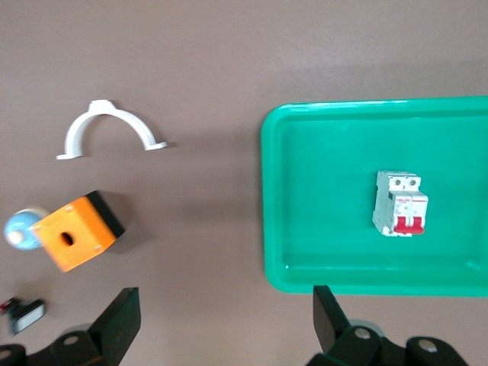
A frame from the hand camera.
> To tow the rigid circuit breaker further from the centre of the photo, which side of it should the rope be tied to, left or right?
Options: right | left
right
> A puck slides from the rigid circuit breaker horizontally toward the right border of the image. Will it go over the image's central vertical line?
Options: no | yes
no
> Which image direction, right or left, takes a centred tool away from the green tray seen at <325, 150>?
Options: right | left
left
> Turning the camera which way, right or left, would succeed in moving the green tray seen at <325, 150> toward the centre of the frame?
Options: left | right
right
